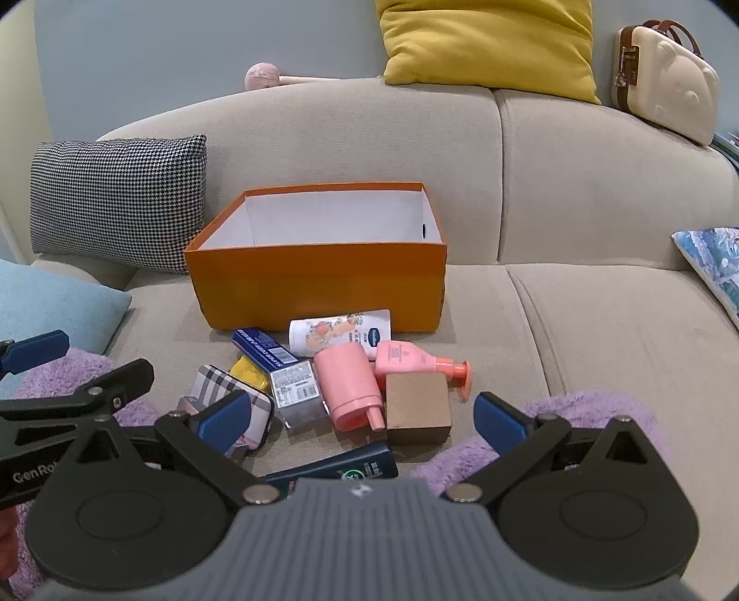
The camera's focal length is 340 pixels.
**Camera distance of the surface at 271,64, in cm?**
58.4 cm

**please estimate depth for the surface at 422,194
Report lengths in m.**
0.485 m

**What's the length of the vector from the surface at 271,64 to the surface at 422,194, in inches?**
19.0 in

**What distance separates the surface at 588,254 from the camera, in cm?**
48.5 cm

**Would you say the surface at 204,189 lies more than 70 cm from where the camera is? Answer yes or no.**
no

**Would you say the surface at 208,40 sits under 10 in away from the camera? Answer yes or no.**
no

